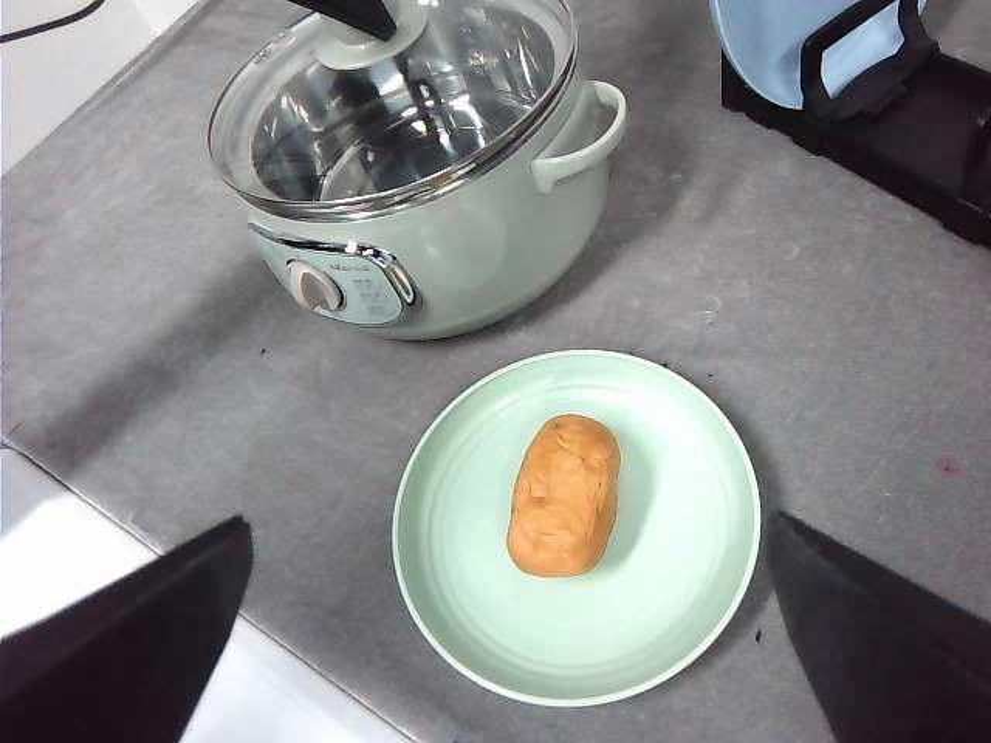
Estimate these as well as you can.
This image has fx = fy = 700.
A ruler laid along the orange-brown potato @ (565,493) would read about 3.4 inches.
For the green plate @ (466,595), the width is 7.7 inches.
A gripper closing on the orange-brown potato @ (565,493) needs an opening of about 2.1 inches.
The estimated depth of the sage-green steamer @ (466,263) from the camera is 16.1 inches.
